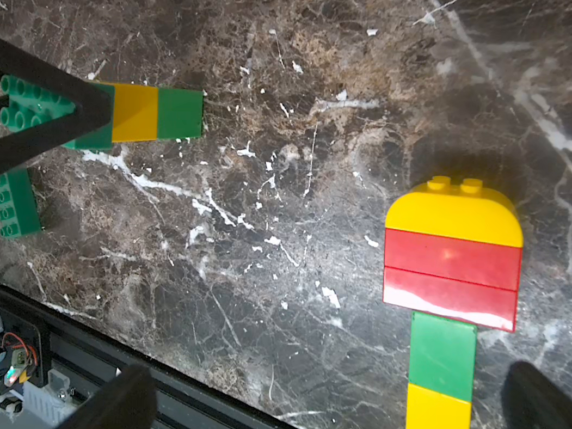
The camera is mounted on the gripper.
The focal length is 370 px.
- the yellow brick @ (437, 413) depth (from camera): 19.0 centimeters.
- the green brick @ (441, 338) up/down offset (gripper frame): 6.3 centimeters down.
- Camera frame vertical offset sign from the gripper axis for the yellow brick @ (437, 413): Down.
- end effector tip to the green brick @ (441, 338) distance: 10.8 centimeters.
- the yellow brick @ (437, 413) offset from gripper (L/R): 5.5 centimeters right.
